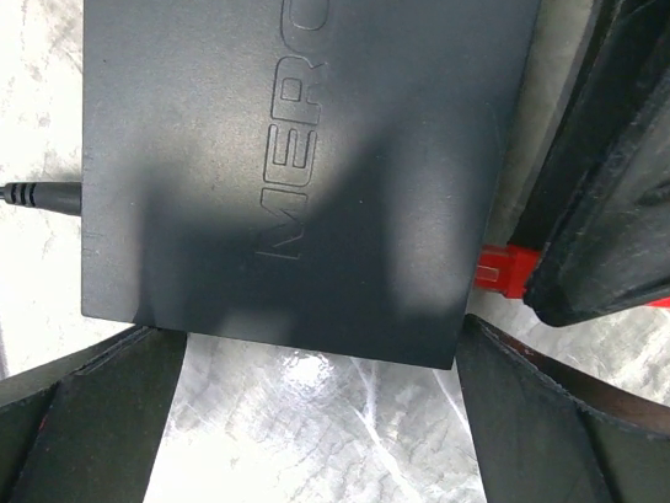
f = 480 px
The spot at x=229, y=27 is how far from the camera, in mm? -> 110 millimetres
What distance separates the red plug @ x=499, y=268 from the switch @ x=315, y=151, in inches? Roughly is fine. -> 2 inches
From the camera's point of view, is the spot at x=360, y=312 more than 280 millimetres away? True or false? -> false
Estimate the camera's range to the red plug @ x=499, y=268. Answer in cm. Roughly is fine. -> 13 centimetres
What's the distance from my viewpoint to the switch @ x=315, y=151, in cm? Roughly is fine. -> 11 centimetres
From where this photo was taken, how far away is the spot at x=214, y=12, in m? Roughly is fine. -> 0.11 metres
